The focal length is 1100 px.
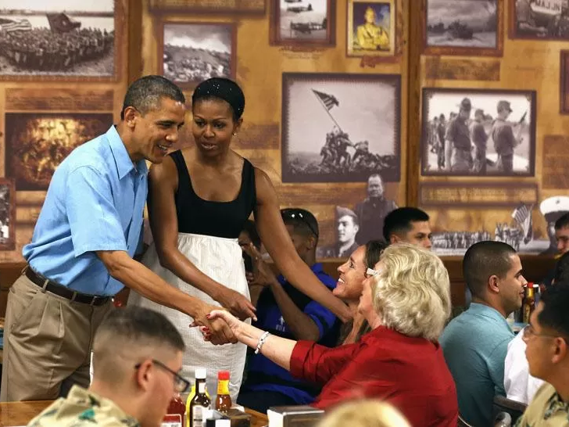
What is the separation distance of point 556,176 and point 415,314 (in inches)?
175

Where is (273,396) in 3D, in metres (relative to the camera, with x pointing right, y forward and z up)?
(-0.05, 4.82, -0.80)

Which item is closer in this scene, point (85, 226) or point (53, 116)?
point (85, 226)

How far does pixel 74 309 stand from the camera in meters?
3.88

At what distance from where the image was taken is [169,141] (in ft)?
12.5

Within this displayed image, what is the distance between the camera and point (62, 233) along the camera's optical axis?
3.83 m

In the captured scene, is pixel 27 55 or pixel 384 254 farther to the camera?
pixel 27 55

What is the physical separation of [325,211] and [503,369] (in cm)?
313

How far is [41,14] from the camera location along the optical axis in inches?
256

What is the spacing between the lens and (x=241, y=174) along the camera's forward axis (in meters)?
4.22

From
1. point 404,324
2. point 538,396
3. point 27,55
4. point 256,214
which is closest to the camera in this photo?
point 538,396

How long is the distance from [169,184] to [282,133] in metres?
2.99

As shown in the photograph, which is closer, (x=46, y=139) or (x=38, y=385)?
(x=38, y=385)

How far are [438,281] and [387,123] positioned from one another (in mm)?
3857

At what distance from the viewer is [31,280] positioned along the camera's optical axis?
155 inches

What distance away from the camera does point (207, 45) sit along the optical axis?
680 centimetres

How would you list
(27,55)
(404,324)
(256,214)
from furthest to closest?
(27,55)
(256,214)
(404,324)

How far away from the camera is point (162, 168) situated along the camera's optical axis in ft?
13.5

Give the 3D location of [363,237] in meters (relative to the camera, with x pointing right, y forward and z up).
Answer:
(0.51, 7.17, -0.15)

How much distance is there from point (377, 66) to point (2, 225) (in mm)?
2593

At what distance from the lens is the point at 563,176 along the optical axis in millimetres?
7593

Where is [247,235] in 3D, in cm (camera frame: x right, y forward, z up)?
(-19, 579, -11)

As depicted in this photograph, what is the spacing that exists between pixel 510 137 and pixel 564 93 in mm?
504
